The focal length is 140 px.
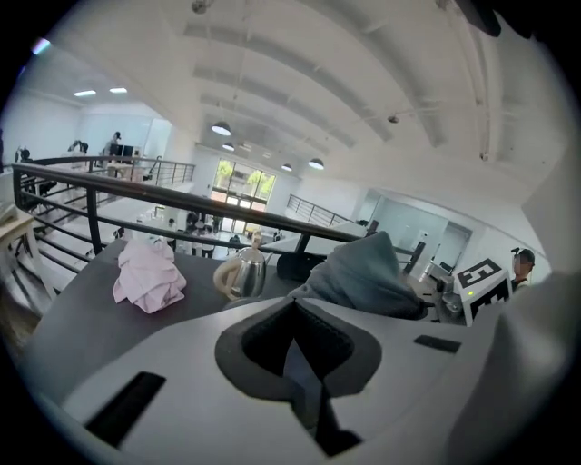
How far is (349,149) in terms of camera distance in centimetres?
451.0

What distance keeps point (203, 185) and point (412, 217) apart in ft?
30.01

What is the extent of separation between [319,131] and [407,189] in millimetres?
3378

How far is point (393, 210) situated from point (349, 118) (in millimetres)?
3508

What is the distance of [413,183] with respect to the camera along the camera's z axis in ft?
8.88

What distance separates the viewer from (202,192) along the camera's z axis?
246.44 inches

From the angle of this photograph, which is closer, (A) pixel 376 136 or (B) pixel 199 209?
(B) pixel 199 209

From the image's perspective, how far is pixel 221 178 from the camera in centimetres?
615.8

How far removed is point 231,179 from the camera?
6.27 metres

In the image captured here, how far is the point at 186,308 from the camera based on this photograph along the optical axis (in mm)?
336

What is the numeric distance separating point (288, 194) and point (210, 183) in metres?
4.10

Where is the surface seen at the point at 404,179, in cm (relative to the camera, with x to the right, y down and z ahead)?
(298.4, -133.1, 290.5)

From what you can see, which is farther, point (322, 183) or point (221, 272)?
point (322, 183)

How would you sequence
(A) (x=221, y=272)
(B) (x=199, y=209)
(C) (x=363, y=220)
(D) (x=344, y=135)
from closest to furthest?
1. (A) (x=221, y=272)
2. (B) (x=199, y=209)
3. (D) (x=344, y=135)
4. (C) (x=363, y=220)

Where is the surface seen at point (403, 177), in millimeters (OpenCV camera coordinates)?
(2978, -1388, 2924)

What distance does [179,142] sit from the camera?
3.64 metres

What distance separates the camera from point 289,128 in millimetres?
4427
